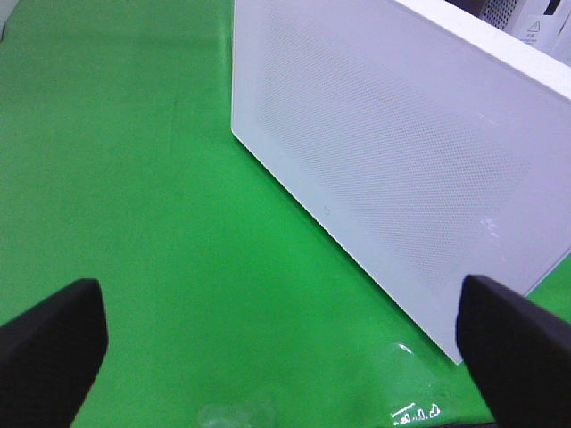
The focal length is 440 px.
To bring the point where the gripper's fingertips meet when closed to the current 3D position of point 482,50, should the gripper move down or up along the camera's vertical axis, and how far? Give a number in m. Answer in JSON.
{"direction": "up", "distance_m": 0.110}

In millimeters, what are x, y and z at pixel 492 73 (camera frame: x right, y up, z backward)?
(113, 66, -241)

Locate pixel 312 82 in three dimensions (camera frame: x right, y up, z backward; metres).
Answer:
(0.024, 0.094, -0.369)

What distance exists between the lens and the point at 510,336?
98 mm

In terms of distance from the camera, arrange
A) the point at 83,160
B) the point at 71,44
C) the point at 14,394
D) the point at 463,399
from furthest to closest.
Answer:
the point at 71,44 → the point at 83,160 → the point at 463,399 → the point at 14,394

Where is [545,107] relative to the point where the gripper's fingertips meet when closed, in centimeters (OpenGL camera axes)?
(13.3, 7.6, -10.5)

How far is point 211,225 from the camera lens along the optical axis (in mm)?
455

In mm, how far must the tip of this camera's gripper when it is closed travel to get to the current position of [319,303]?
294

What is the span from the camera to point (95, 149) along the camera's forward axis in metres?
0.52

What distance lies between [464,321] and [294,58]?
300mm

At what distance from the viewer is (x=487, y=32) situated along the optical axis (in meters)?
0.25

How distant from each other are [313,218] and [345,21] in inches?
8.49

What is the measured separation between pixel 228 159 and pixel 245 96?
3.31 inches

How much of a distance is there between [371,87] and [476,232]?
0.12 metres

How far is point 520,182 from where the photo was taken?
0.25m

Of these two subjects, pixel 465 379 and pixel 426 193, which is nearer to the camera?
pixel 426 193

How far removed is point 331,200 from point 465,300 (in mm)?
300

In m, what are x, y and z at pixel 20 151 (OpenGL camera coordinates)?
(-0.300, 0.050, -0.507)

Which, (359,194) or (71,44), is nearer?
(359,194)

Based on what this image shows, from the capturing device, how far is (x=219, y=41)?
692 millimetres

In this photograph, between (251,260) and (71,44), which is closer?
(251,260)

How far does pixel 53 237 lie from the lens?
17.04 inches

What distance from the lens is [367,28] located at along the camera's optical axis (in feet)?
0.98

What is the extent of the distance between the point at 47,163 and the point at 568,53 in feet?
1.94

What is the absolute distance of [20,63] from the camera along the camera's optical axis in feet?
2.02

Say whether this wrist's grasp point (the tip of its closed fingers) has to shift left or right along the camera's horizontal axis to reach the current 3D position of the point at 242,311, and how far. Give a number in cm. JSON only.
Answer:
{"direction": "left", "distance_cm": 3.7}

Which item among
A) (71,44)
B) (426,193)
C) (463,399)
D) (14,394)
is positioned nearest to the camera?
(14,394)
